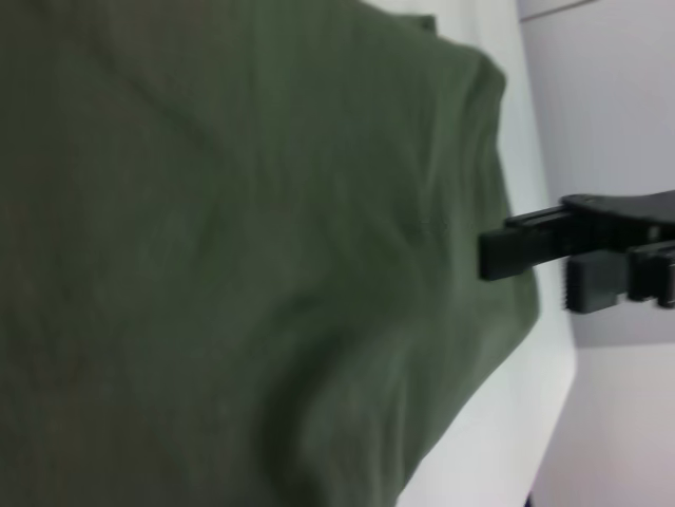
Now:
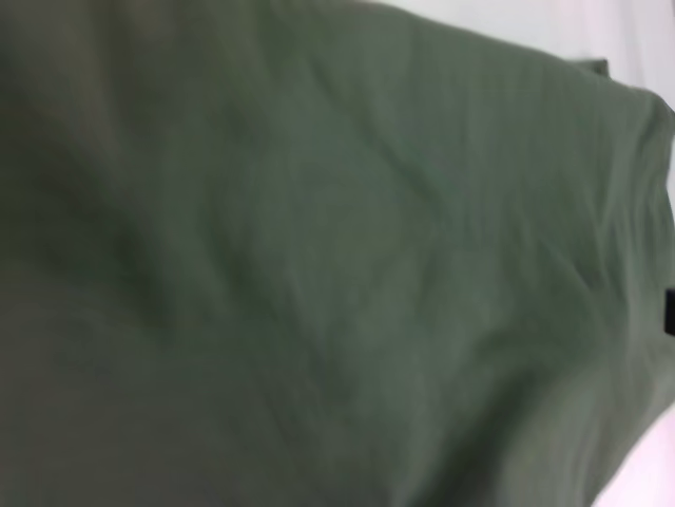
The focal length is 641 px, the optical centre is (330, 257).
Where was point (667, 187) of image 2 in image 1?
[497, 146]
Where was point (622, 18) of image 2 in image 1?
out of view
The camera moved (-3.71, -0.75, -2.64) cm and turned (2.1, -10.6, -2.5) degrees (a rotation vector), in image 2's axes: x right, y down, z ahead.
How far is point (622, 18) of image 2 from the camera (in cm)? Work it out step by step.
Same point in image 1: out of view, so can't triangulate
Depth by eye ≈ 47.7 cm
